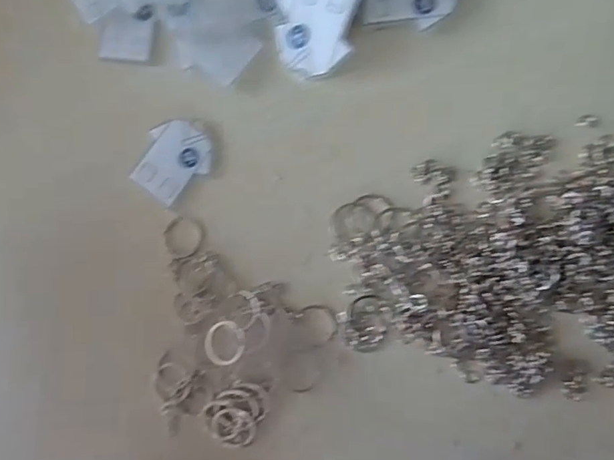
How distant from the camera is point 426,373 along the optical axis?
11.07 inches

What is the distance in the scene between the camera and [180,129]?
1.035ft

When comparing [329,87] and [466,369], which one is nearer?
[466,369]

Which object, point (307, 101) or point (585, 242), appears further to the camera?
point (307, 101)

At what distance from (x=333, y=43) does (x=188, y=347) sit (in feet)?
0.639

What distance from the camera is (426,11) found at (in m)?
0.312

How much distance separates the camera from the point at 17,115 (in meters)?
0.493

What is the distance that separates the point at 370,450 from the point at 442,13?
250 millimetres

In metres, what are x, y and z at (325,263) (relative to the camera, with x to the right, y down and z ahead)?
(0.010, 0.020, 0.295)

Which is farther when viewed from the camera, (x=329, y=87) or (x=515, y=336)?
(x=329, y=87)

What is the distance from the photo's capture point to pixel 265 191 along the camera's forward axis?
30.8 centimetres

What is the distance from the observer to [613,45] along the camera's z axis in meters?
0.301

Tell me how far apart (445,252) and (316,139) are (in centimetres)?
9.9

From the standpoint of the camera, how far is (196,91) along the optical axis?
1.063 feet

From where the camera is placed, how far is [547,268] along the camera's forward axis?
0.899ft

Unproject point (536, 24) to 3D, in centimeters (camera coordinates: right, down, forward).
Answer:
(12.5, -11.2, 31.2)

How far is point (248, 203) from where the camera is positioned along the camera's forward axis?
30.7cm

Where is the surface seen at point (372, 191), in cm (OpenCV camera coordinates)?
(3.6, -2.1, 30.1)

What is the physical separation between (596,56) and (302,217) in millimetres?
178

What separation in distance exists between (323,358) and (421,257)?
0.079 metres

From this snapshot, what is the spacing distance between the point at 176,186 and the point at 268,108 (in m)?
0.073
